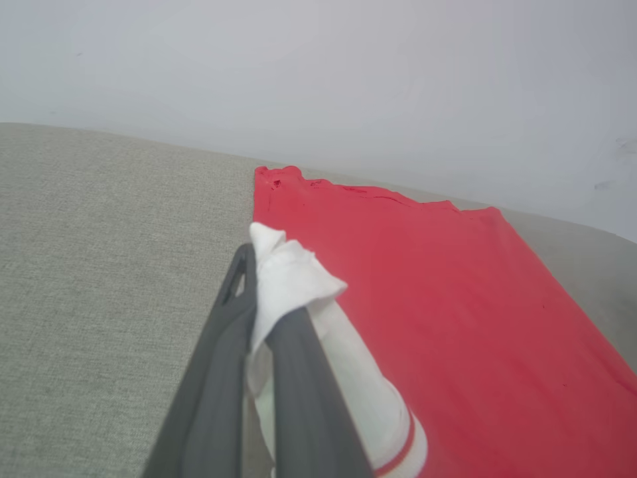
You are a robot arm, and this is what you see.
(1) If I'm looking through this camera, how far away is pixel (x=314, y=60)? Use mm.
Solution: About 523 mm.
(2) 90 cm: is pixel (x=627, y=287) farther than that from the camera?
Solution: No.
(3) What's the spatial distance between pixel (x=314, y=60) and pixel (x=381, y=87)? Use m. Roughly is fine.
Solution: About 0.13 m.
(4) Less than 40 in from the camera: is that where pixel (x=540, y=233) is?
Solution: Yes.
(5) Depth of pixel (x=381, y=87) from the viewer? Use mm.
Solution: About 566 mm.
